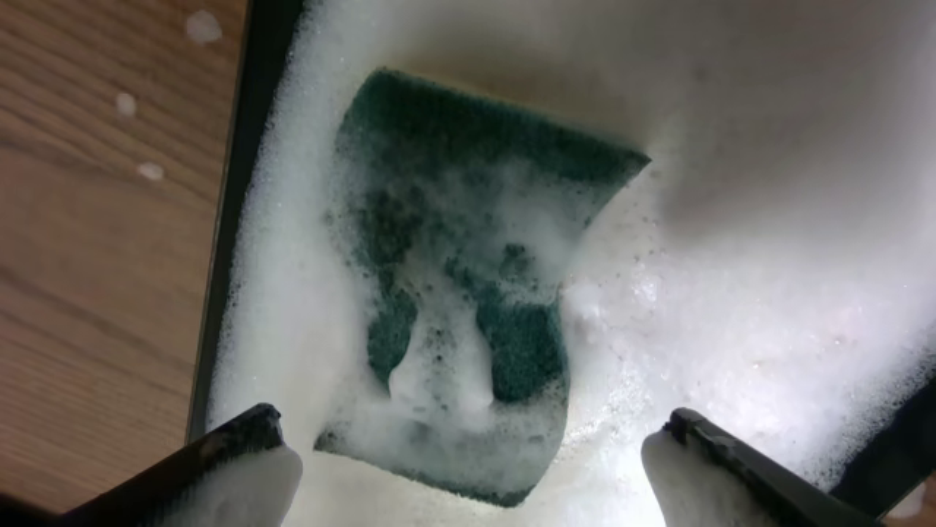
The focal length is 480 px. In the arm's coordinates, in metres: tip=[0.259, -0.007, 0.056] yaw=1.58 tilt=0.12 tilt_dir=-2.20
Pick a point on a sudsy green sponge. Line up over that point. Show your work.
Sudsy green sponge: pixel (468, 306)
Spot straight below the gripper: (480, 342)
Gap right in the image ~ -0.003 m
Gap up in the image ~ 0.010 m
Image right, in the arm's axes = (cos(yaw), sin(yaw)) = (cos(1.58), sin(1.58)) = (-0.009, 1.000)
Image up, in the arm's axes = (-sin(yaw), cos(yaw)) = (-1.000, -0.009)
Move = gap right * image right + gap up * image up = -0.003 * (-0.009, 1.000) + 0.010 * (-1.000, -0.009) = (-0.010, -0.003) m
New position = tip + move = (0.259, -0.007) + (-0.010, -0.003) = (0.249, -0.010) m
Length of the move = sqrt((-0.010)**2 + (-0.003)**2) = 0.010 m
Lined up to begin with (within 0.02 m)? 0.010 < 0.02, so yes
